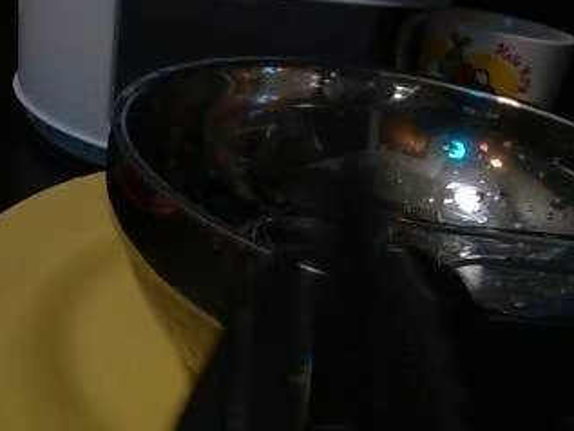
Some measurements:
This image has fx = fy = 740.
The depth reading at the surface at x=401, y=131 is 25 cm.
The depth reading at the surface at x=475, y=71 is 38 cm.
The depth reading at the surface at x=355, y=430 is 8 cm.
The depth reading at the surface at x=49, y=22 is 32 cm.
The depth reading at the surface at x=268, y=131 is 24 cm.
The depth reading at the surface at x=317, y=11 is 33 cm.
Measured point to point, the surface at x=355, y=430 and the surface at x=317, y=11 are 27 cm apart.
